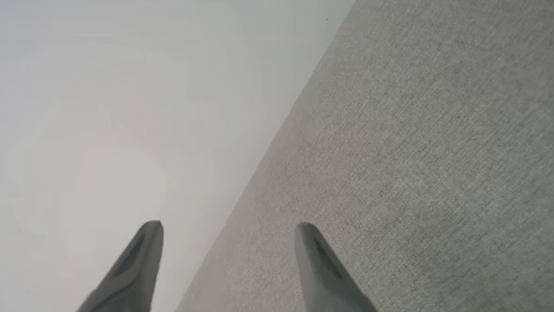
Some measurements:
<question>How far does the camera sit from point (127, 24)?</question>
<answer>Around 511mm.</answer>
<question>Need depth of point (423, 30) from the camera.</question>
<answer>Around 254mm.</answer>
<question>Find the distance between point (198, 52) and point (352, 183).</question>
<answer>Around 405mm.</answer>
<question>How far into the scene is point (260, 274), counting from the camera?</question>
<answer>Around 305mm.</answer>
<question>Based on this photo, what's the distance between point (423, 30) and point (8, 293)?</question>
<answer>Around 914mm.</answer>
